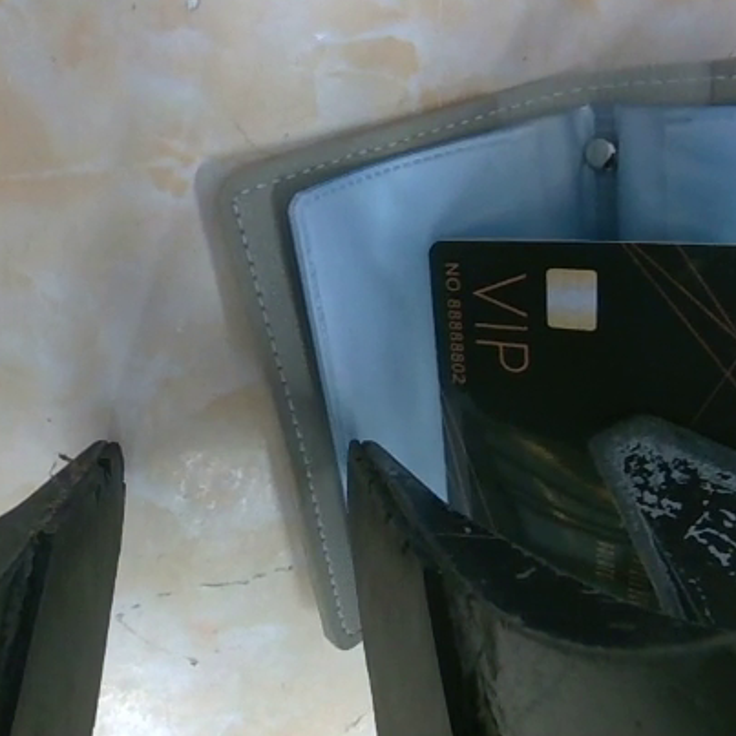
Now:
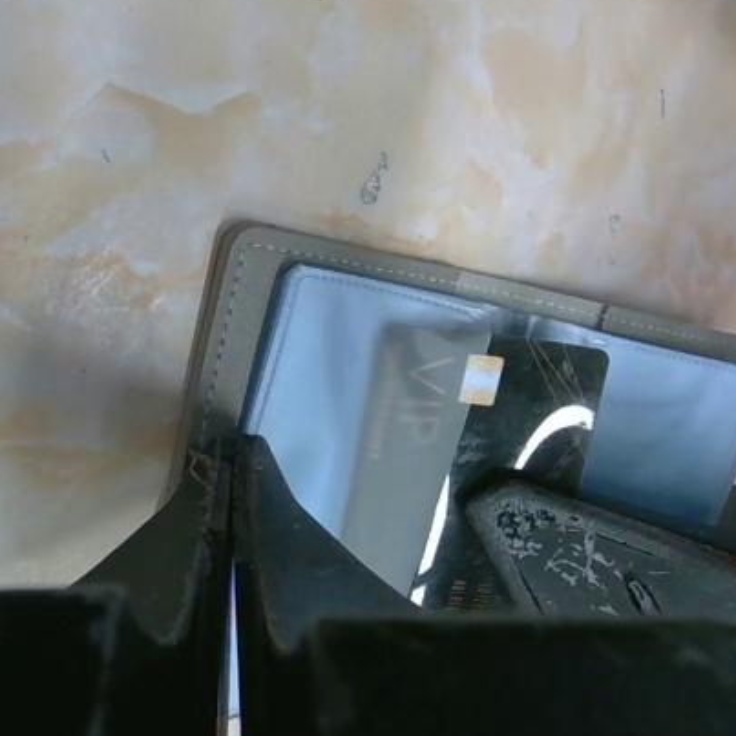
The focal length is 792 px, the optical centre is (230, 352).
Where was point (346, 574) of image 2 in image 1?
on the gripper
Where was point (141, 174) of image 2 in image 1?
out of view
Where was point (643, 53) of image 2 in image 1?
out of view
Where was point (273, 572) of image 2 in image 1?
on the gripper
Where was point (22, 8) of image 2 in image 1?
out of view
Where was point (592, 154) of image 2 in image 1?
out of view
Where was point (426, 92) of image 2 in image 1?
out of view
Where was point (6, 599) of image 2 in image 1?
on the gripper
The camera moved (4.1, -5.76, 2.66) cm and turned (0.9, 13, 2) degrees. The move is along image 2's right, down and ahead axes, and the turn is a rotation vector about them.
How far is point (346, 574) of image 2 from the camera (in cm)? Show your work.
Same point in image 1: it moves with the camera, so can't triangulate
Depth ≈ 8.5 cm
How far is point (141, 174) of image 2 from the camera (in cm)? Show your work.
Same point in image 1: out of view, so can't triangulate
Depth ≈ 12.5 cm
